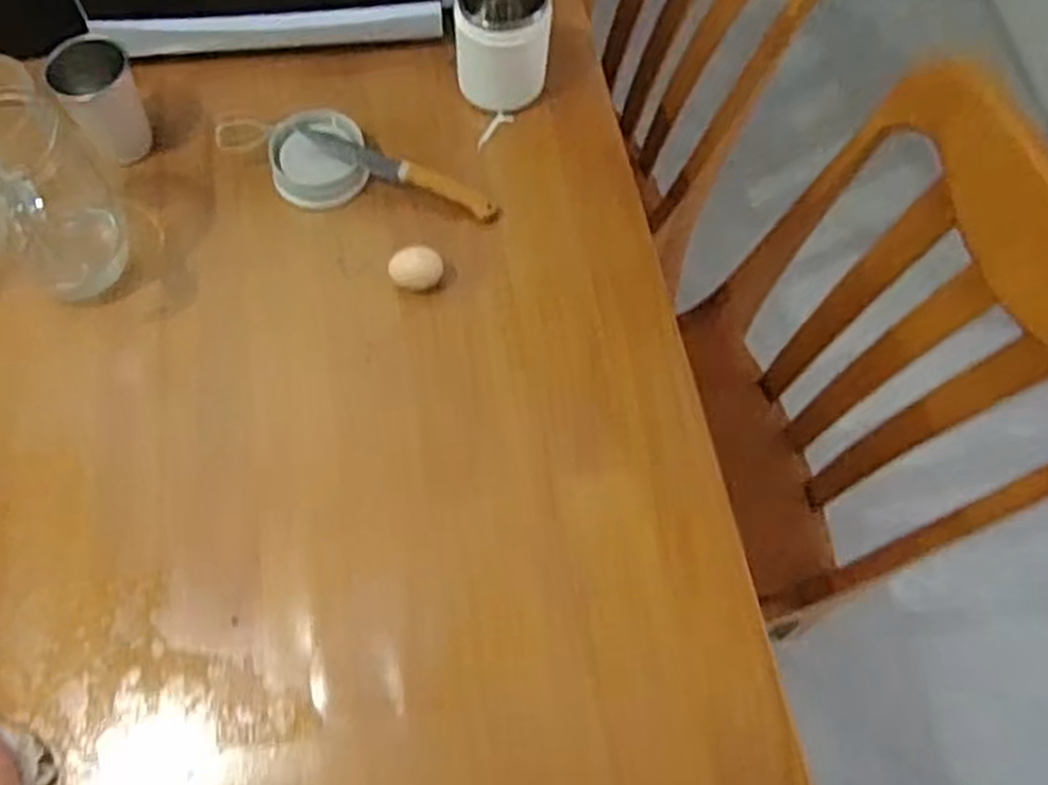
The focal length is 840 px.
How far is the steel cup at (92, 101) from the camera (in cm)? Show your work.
Endpoints: (67, 42), (145, 160)
Real size ≈ 14.0 cm
Size in the image = √((145 − 67)² + (160 − 42)²) = 141 px
Depth = focal length × real size / size in the image = 840 × 14.0 / 141 = 83.4 cm
